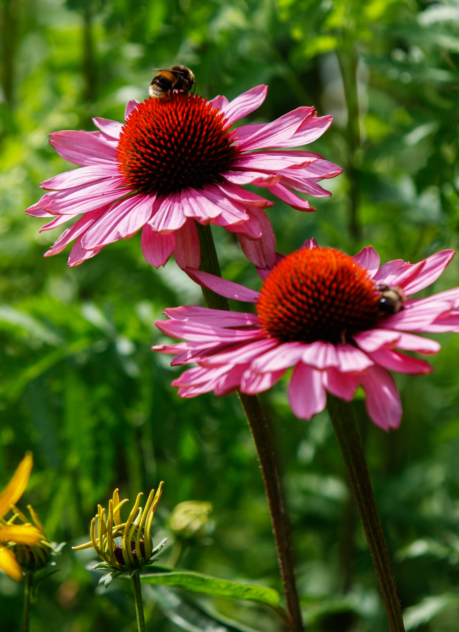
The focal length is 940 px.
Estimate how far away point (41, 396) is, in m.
0.429
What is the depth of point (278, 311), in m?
0.271
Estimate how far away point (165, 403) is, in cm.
43.8
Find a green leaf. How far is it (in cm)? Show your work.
Location: (212, 585)
Edges: (140, 575), (279, 598)
Size in the image = sqrt((279 - 140)**2 + (598 - 575)**2) = 141 px
True size ~ 4.3 cm
Distance = focal length * true size / size in the image = 940 * 4.3 / 141 = 28.7 cm
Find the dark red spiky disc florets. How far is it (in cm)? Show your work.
Location: (317, 297)
Edges: (256, 304), (378, 292)
Size in the image = sqrt((378 - 256)**2 + (304 - 292)**2) = 123 px
True size ~ 3.5 cm
Distance = focal length * true size / size in the image = 940 * 3.5 / 123 = 26.7 cm
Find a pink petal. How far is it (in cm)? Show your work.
Location: (211, 316)
Edges: (164, 311), (257, 321)
Size in the image = sqrt((257 - 164)**2 + (321 - 311)**2) = 94 px
True size ~ 2.8 cm
Distance = focal length * true size / size in the image = 940 * 2.8 / 94 = 28.0 cm
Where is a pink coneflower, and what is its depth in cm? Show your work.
Location: (181, 176)
Edges: (26, 212), (340, 169)
Size in the image = sqrt((340 - 26)**2 + (212 - 169)**2) = 317 px
True size ~ 10.0 cm
Distance = focal length * true size / size in the image = 940 * 10.0 / 317 = 29.7 cm
